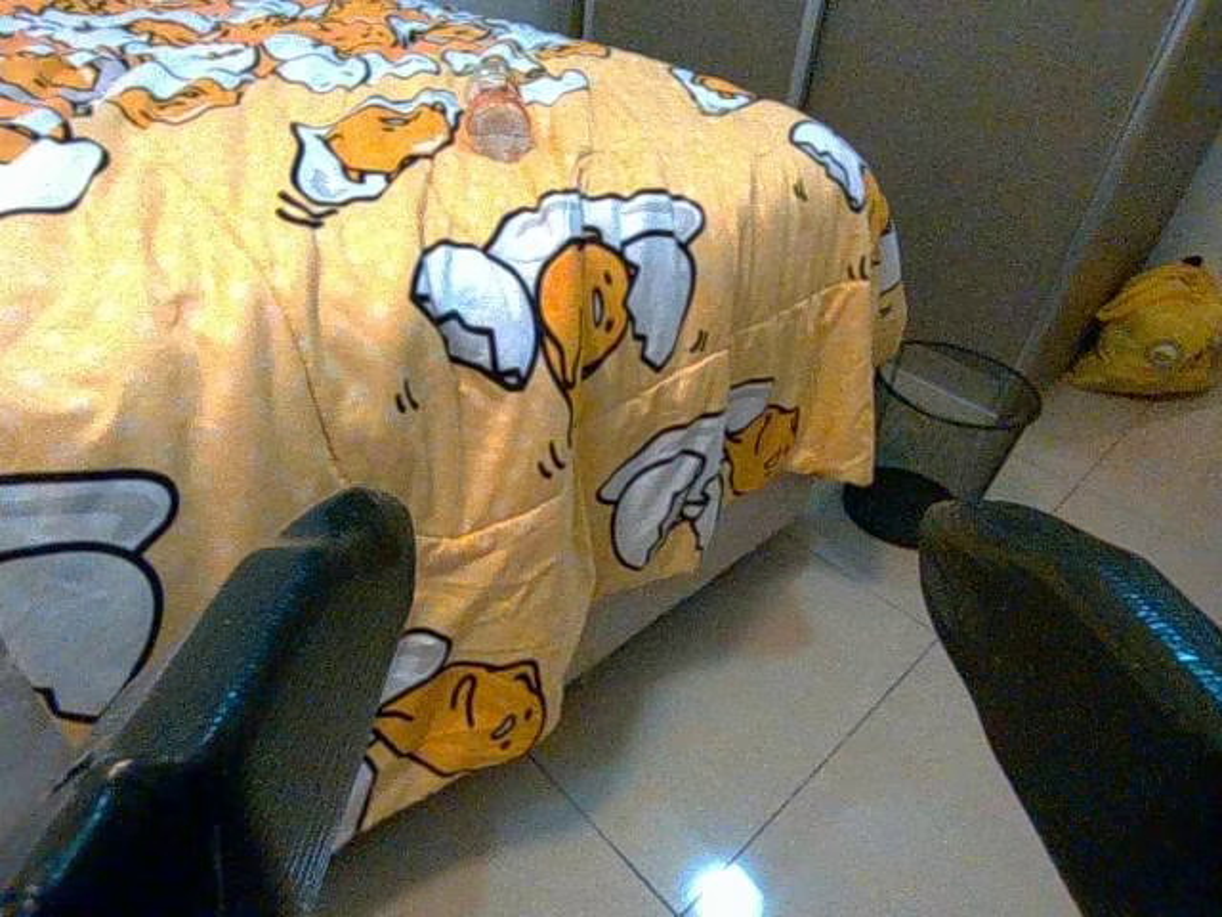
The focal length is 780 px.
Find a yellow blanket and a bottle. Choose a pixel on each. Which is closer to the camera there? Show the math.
Yellow blanket: at (281, 297), depth ≈ 45.2 cm
Bottle: at (499, 123), depth ≈ 63.7 cm
Comparison: 45.2 < 63.7
Answer: yellow blanket
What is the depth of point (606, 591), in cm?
74.3
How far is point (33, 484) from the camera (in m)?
0.385
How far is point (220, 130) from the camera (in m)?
0.539
